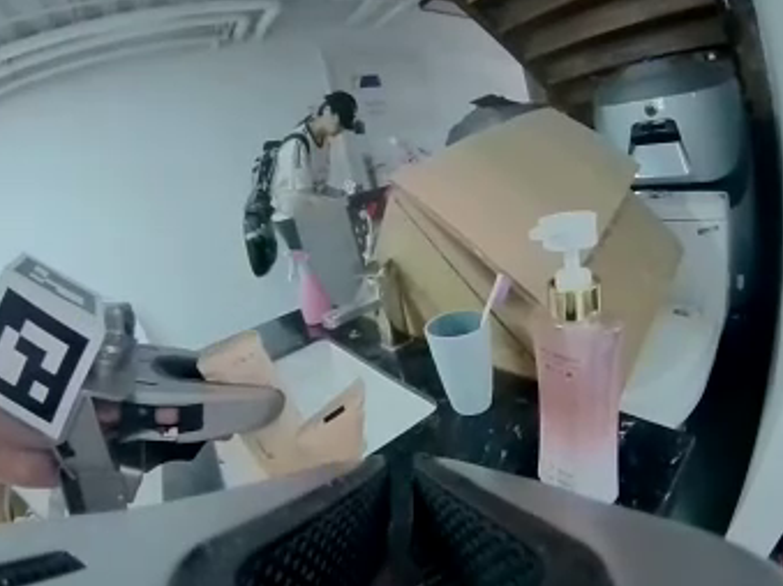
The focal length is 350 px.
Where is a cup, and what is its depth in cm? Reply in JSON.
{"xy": [458, 342], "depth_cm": 39.9}
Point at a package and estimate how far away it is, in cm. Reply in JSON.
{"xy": [463, 215], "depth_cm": 43.4}
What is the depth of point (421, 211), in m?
0.47
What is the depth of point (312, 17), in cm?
251.6
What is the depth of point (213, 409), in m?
0.20
